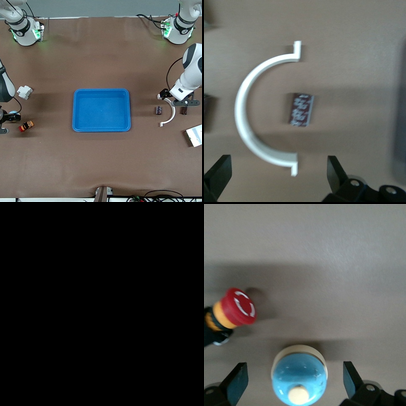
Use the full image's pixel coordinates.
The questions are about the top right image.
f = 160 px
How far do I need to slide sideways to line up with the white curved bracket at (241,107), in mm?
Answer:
left: 60 millimeters
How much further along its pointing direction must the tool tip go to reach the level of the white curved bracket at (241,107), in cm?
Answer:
7.7 centimeters
